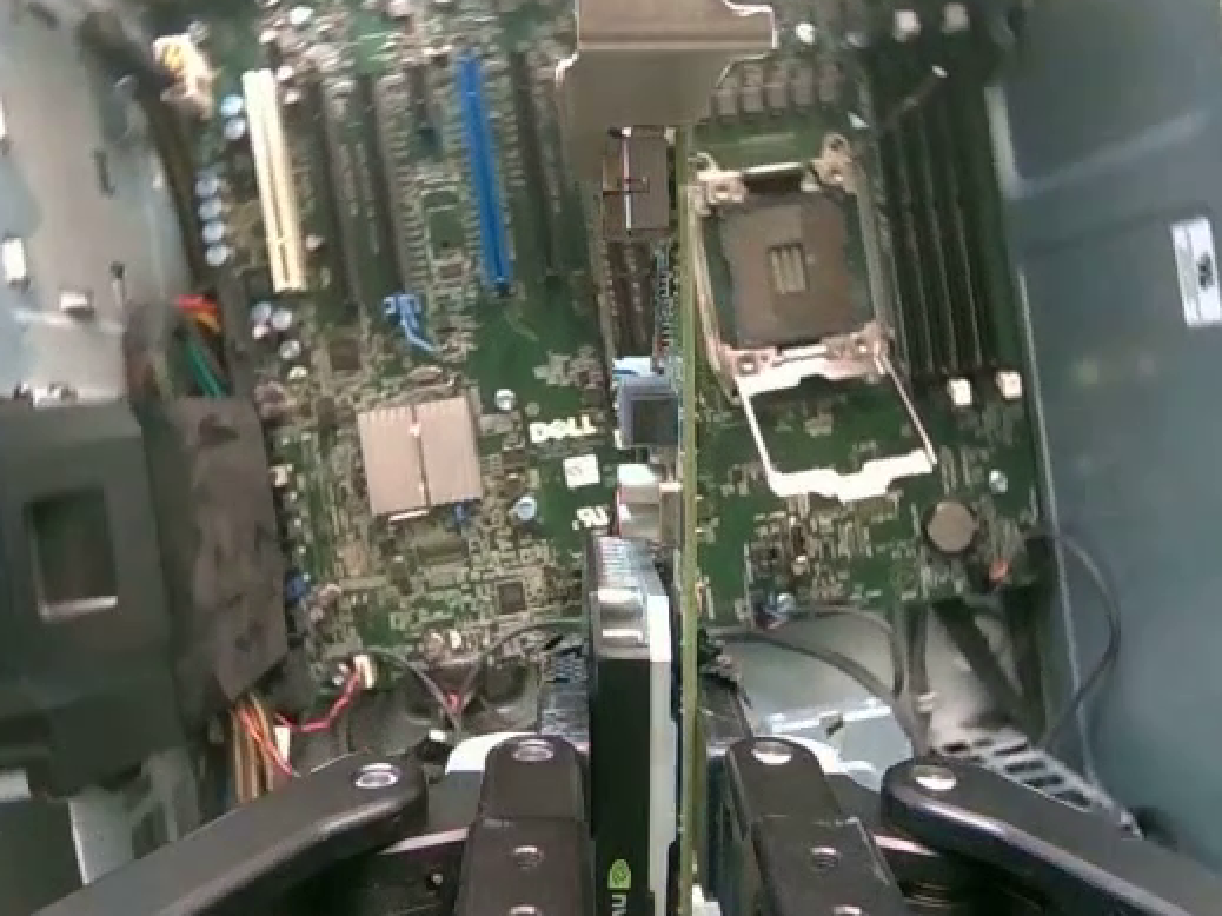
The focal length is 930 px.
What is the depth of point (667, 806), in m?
0.12
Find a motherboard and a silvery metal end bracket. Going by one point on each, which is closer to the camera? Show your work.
Motherboard: at (465, 352), depth ~ 37.4 cm
Silvery metal end bracket: at (658, 34), depth ~ 12.4 cm
Depths: 12.4 < 37.4
Closer to the camera: silvery metal end bracket
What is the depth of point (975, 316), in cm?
37.7
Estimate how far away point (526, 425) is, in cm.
37.5
